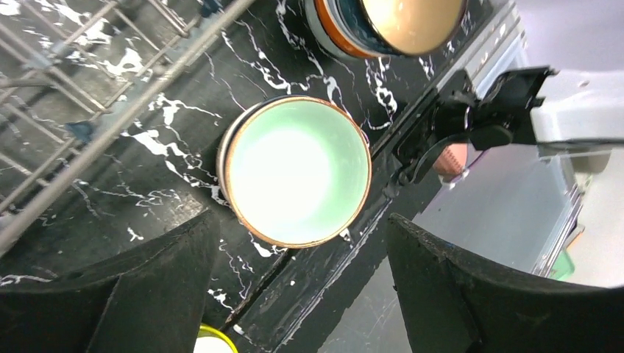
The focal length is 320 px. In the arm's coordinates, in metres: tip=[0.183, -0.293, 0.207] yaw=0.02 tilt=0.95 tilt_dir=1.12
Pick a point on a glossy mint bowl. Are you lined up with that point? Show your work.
Glossy mint bowl: pixel (295, 161)
Where the gripper would land if lowered vertically: (227, 195)
Error right in the image ≈ 0.065 m
Error up in the image ≈ 0.026 m
Image right, in the arm's axes = (cos(yaw), sin(yaw)) = (cos(0.02), sin(0.02)) = (1.000, 0.020)
Image up, in the arm's axes = (-sin(yaw), cos(yaw)) = (-0.020, 1.000)
Move = error right × image right + error up × image up = 0.065 × (1.000, 0.020) + 0.026 × (-0.020, 1.000) = (0.064, 0.027) m
New position = tip + move = (0.183, -0.293) + (0.064, 0.027) = (0.247, -0.266) m
Length of the move = √(0.064² + 0.027²) = 0.069 m
Lined up (within 0.02 m)? 0.069 ≥ 0.02, so no
